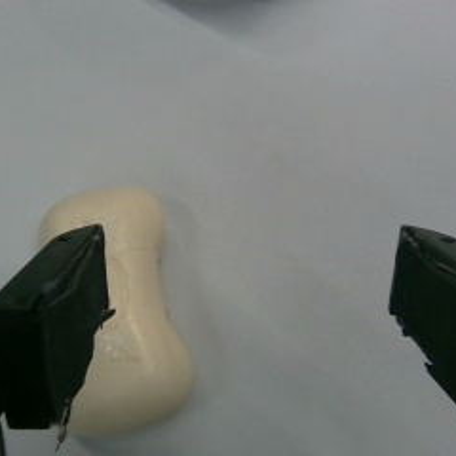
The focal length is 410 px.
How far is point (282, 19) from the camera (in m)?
0.238
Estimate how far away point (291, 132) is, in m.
0.210
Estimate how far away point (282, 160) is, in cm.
20.4
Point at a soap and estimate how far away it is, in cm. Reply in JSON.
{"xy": [137, 386], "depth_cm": 13.8}
